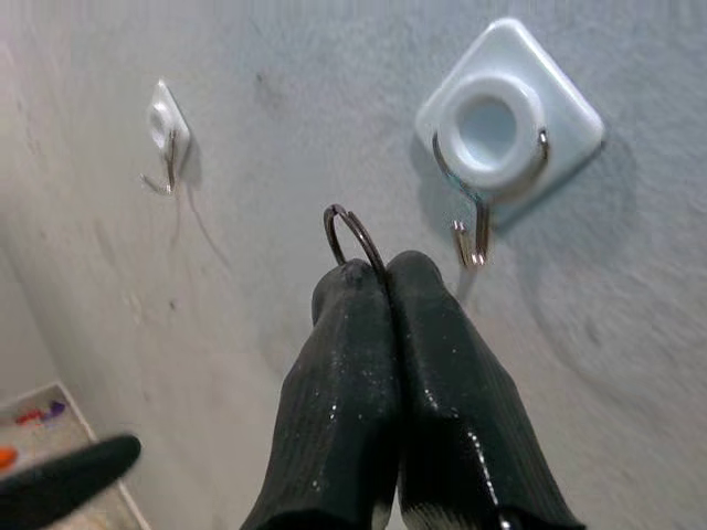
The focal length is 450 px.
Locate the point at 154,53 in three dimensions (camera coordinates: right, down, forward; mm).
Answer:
(-116, -119, 266)

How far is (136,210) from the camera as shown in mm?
377

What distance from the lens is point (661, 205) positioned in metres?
0.107

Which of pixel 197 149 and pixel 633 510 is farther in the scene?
pixel 197 149

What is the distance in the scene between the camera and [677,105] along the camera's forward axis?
0.324 ft

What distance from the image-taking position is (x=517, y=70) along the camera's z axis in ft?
0.381

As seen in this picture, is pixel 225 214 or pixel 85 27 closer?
pixel 225 214

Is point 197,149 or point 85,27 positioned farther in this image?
point 85,27

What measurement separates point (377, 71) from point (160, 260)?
11.11 inches

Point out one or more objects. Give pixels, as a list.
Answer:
- thin metal key ring [351, 234]

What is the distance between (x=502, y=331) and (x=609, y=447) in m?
0.047

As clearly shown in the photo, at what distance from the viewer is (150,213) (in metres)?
0.354

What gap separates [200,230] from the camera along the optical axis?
29.5 centimetres

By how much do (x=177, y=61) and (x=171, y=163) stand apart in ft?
0.213

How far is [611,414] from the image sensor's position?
13.3cm

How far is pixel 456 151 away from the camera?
0.132 metres

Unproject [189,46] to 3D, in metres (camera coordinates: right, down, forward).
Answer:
(-0.085, -0.110, 0.237)

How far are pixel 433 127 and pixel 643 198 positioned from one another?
60 millimetres
